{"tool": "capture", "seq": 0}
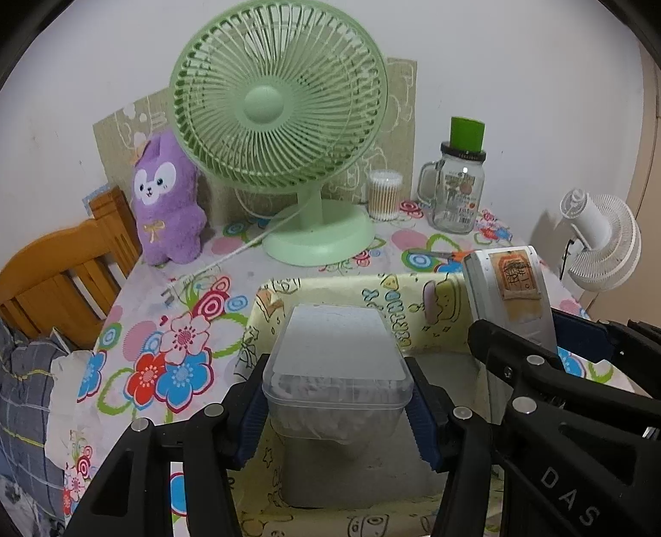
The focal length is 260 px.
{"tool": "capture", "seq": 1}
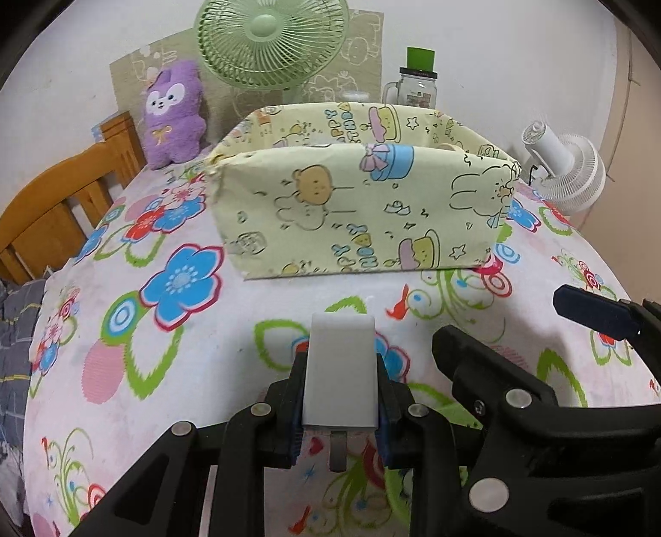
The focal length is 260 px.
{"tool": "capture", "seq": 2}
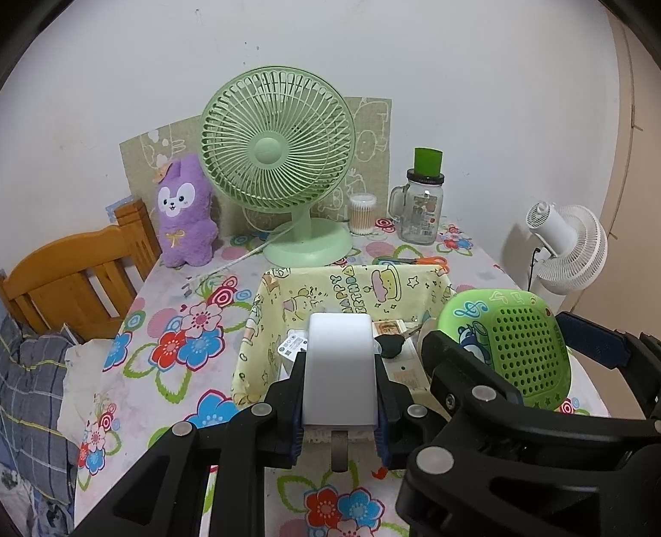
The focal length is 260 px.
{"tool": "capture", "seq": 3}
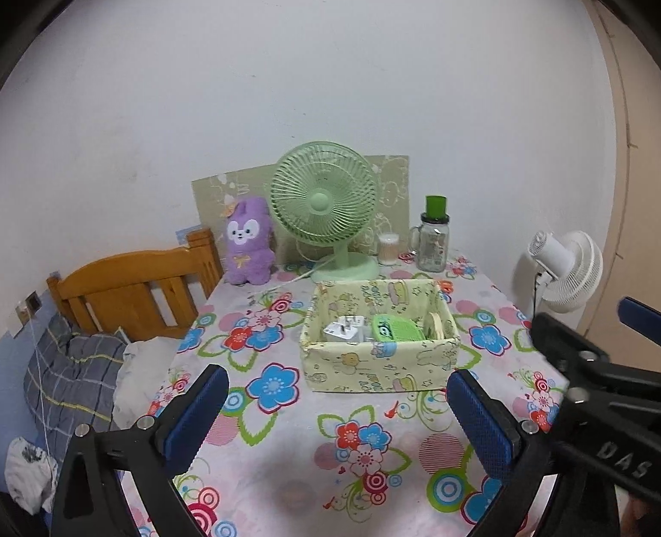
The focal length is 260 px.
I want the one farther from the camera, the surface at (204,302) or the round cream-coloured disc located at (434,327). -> I think the surface at (204,302).
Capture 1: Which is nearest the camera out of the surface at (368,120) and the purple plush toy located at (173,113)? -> I'd say the surface at (368,120).
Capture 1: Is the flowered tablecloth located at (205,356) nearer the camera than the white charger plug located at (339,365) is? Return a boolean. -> false
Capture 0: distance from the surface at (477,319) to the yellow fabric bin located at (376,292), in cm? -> It comes to 7.7 centimetres.
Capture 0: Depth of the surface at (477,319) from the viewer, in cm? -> Maybe 11.5 centimetres.
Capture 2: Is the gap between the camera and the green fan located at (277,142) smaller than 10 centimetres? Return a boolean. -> false
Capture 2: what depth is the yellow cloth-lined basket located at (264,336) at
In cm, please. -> 23.5 centimetres, roughly.
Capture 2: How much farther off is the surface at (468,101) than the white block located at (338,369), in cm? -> The surface at (468,101) sits 38.5 centimetres further back.
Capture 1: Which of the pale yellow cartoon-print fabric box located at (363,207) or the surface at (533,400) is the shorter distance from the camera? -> Looks like the surface at (533,400).
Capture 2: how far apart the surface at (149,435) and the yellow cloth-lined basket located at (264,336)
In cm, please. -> Around 19.7 centimetres.
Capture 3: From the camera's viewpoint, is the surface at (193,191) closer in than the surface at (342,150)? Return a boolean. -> false
